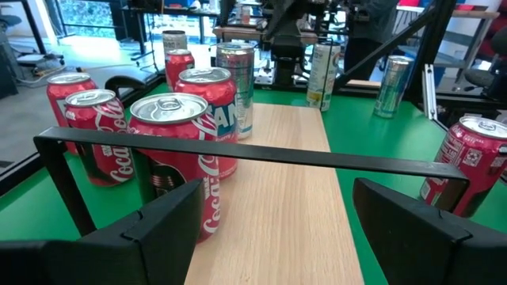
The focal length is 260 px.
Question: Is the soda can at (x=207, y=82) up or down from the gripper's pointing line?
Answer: up

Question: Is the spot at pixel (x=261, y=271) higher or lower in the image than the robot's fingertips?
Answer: lower

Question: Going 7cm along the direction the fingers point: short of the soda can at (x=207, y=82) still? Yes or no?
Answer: yes

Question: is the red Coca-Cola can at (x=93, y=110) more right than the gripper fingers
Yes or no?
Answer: no

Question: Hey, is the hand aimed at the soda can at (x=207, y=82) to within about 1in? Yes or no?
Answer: no

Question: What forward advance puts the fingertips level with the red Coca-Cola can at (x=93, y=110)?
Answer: 20.1cm

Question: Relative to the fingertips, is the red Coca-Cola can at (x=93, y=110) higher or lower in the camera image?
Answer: higher

